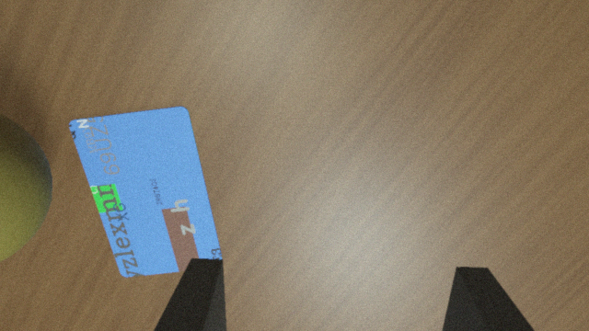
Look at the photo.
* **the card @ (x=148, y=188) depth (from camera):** 20.3 cm.
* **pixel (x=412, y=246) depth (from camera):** 21.8 cm.
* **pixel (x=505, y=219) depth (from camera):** 21.2 cm.
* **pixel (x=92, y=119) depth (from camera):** 19.0 cm.
